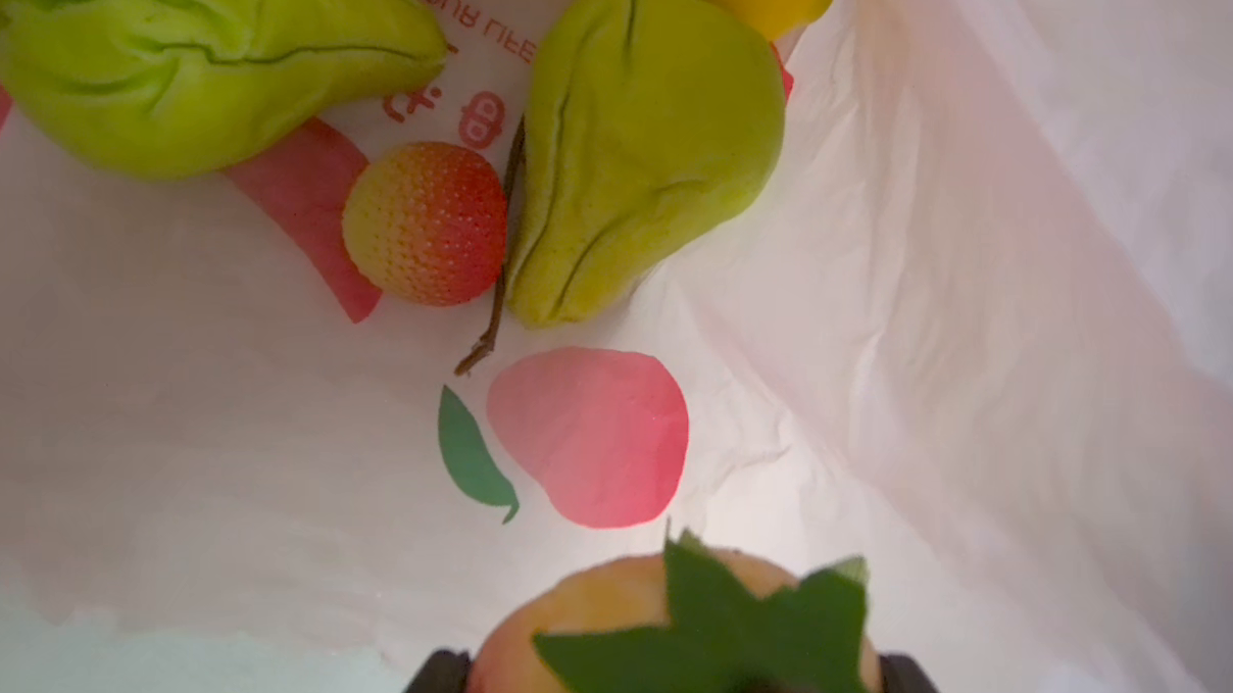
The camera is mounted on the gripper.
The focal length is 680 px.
how far apart the green leafy cap @ <736, 688> and the strawberry @ <424, 208>
Use cm.
Answer: 12.0 cm.
What's the grasp width for the strawberry @ <424, 208>? Use cm.
Answer: 3.7 cm.
Which object has the greater depth, the green fruit @ <171, 25> or the strawberry @ <424, 208>?
Answer: The strawberry.
